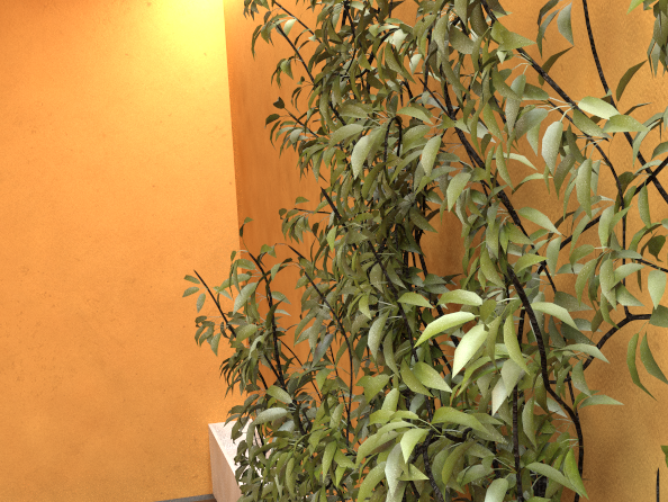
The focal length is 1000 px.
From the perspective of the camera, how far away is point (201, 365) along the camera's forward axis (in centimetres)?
563

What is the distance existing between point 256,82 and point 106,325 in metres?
1.69

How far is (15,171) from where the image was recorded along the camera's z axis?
17.4 ft

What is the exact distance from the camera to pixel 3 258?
5314 mm

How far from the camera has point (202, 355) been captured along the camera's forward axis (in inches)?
221

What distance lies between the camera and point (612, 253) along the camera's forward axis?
4.17 ft

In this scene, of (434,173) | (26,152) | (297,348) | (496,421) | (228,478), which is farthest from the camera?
(26,152)

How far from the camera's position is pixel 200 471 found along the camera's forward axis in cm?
567

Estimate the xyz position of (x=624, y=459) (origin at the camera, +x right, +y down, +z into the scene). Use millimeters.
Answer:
(490, 351, 1709)

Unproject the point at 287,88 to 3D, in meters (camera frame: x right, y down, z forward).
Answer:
(-0.19, -0.66, 4.05)

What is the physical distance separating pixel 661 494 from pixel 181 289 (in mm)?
4192

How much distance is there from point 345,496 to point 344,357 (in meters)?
0.95

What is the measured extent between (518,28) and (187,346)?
396 centimetres

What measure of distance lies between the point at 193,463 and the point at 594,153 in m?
4.36

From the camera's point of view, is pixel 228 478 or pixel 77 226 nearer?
pixel 228 478

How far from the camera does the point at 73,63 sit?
533 cm

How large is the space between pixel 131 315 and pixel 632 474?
163 inches

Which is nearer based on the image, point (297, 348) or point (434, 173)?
point (434, 173)

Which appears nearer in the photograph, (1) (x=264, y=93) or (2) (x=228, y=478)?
(1) (x=264, y=93)

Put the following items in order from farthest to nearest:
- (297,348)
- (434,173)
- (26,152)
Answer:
(26,152) > (297,348) > (434,173)

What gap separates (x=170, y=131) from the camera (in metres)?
5.48

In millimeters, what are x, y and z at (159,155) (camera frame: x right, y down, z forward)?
(-967, -526, 5476)

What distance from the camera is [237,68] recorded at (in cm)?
520
